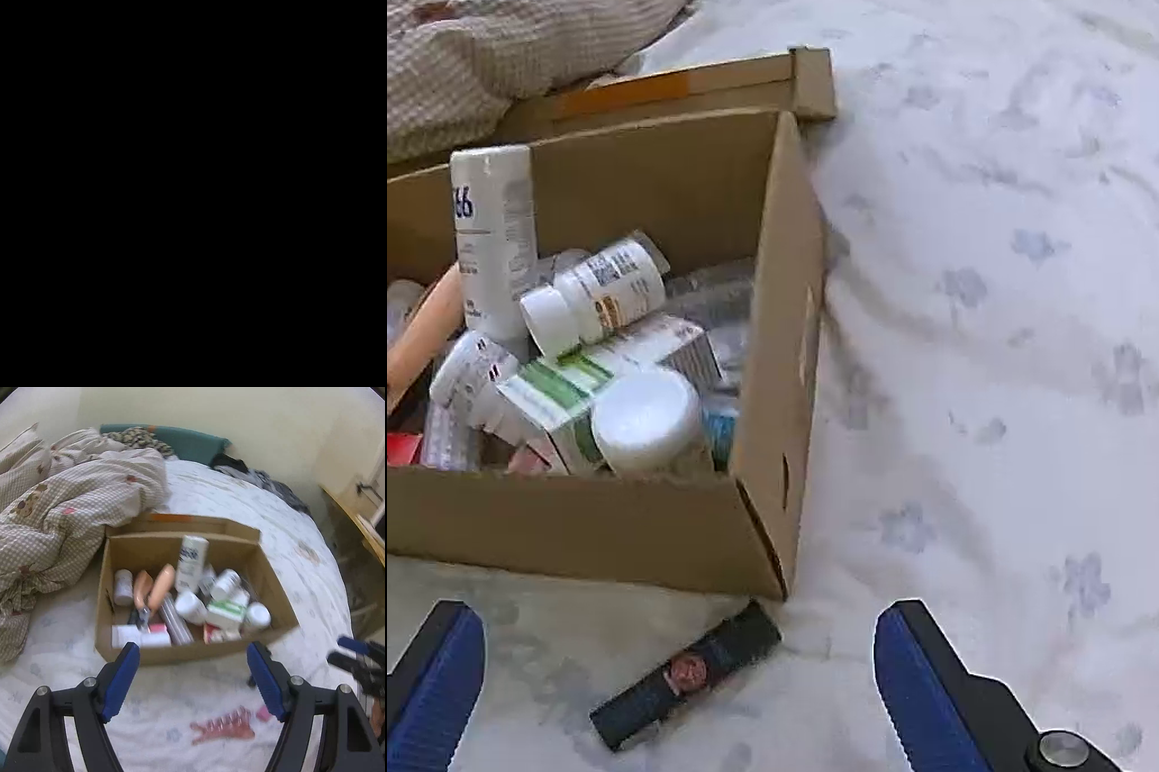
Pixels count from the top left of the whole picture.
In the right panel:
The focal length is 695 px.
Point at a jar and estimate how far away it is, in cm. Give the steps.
Pixel: (649, 420)
Edges: (594, 437), (704, 416)
Apparent span = √((704 - 594)² + (437 - 416)²) = 112 px
Physical span ≈ 3.8 cm
Depth = focal length × physical span / apparent span = 695 × 3.8 / 112 = 23.6 cm
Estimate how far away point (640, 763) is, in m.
0.237
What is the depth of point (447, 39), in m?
0.397
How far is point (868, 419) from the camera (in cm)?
29.1
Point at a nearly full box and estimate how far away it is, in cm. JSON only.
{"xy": [491, 518], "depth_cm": 24.3}
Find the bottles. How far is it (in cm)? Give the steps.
Pixel: (609, 297)
Edges: (527, 330), (666, 263)
Apparent span = √((666 - 527)² + (330 - 263)²) = 154 px
Physical span ≈ 6.6 cm
Depth = focal length × physical span / apparent span = 695 × 6.6 / 154 = 29.8 cm
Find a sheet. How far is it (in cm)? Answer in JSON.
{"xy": [1121, 355], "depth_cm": 26.3}
